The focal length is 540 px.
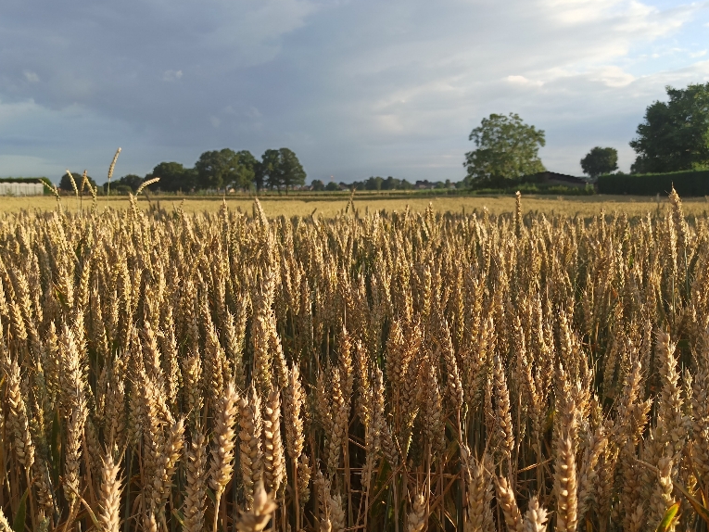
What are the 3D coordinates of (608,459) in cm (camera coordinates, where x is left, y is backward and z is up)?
(-48, -102, -37)

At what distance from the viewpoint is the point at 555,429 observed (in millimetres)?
1074

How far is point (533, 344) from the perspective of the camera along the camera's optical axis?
5.35 feet

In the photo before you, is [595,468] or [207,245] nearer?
[595,468]

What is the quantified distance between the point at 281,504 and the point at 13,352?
1.68 m

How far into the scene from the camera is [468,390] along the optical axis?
1.43m

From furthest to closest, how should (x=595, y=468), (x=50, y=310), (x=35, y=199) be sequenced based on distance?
(x=35, y=199), (x=50, y=310), (x=595, y=468)

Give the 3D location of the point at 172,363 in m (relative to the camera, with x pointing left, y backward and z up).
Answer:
(0.50, -1.50, -0.27)

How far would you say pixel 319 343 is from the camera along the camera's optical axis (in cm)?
214

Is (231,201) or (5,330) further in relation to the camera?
(231,201)

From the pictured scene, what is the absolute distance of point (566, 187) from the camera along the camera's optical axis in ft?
152

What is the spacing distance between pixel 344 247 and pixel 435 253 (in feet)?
1.94

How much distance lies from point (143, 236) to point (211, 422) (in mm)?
2497

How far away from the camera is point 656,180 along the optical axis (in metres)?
41.7

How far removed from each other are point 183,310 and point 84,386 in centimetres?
79

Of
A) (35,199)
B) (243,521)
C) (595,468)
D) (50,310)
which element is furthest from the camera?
(35,199)

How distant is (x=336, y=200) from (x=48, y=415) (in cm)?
1606

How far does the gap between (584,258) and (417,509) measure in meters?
3.26

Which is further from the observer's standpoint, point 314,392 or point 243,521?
point 314,392

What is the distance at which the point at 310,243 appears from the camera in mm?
3514

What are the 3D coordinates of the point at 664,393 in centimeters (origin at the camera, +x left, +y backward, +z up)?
(-58, -100, -24)

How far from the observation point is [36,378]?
1493 mm

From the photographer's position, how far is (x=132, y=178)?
7125 cm
